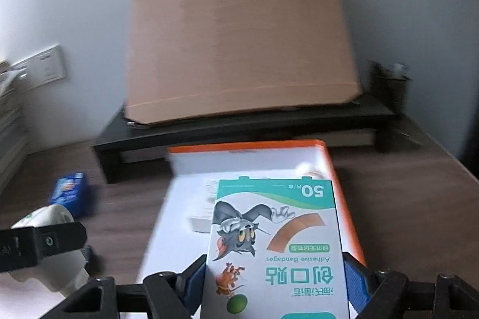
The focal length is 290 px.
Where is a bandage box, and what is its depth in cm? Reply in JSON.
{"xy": [275, 248], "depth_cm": 12.9}
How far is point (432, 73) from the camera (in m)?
0.613
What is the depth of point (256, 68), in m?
0.430
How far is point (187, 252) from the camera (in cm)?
31.4
